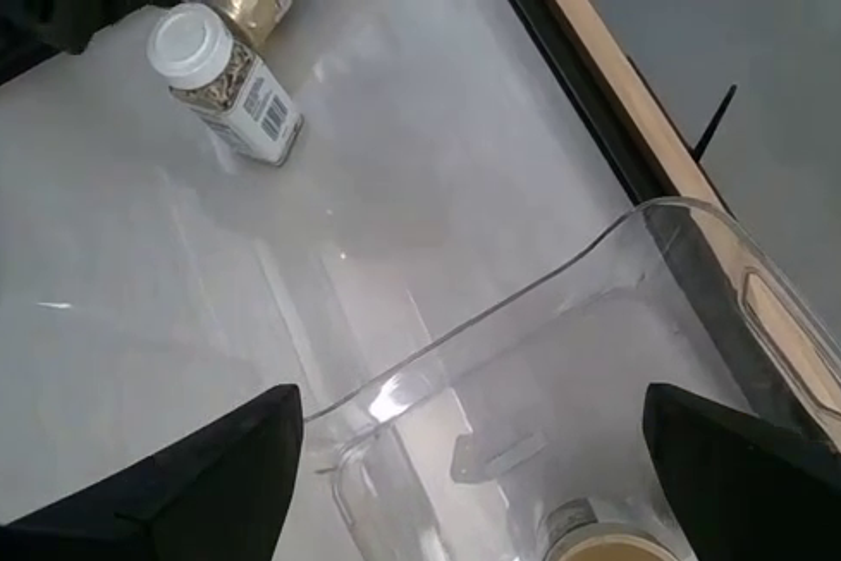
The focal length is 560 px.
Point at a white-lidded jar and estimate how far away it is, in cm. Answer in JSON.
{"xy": [219, 78], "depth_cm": 30.4}
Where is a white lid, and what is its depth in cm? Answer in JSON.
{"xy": [188, 40], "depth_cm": 29.6}
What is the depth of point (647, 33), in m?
1.269
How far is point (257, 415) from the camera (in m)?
0.089
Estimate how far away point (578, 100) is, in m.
0.357
